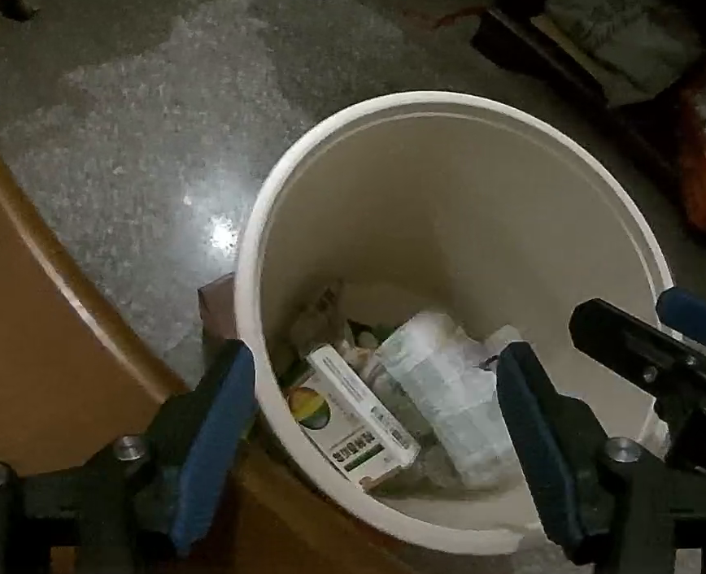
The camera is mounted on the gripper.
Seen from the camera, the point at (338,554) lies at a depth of 11.4 cm.
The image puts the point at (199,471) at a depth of 8.0 cm.
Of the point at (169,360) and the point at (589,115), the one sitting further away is the point at (589,115).
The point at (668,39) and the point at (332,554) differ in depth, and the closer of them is the point at (332,554).
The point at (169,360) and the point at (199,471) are 52.8 cm apart.
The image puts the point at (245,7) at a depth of 80.7 cm.
